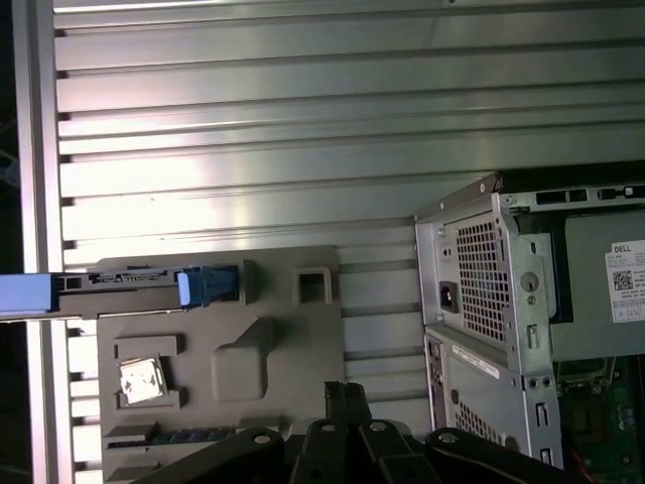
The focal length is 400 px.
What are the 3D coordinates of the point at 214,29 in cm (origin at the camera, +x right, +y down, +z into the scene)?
(-10.2, -20.5, 37.3)

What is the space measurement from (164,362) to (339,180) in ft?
0.743

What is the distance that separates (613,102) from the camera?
38.1cm

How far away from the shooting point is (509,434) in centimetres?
21.0

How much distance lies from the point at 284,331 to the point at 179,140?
0.657 ft

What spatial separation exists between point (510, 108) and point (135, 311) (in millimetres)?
366

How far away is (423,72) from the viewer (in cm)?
37.7

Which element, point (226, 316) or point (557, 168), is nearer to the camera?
point (557, 168)

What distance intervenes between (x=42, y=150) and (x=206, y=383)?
0.263 m

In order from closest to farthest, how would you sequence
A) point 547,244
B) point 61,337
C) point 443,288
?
point 547,244 < point 443,288 < point 61,337

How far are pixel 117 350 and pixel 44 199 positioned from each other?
15.8 cm

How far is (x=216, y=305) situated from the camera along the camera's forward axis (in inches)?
14.00

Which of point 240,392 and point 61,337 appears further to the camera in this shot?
point 61,337

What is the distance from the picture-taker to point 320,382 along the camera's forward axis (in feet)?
1.170

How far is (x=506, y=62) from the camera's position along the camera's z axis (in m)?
0.380

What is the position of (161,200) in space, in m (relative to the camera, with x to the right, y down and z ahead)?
(-0.148, -0.043, 0.366)

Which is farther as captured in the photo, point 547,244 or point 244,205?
point 244,205

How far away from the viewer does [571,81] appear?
0.381 meters

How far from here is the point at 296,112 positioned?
372 millimetres

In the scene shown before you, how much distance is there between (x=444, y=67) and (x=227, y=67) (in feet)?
0.677

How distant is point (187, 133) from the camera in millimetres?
369

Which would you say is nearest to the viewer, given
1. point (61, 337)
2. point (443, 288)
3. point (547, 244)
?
point (547, 244)

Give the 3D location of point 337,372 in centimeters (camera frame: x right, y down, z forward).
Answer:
(1.3, 11.3, 35.8)
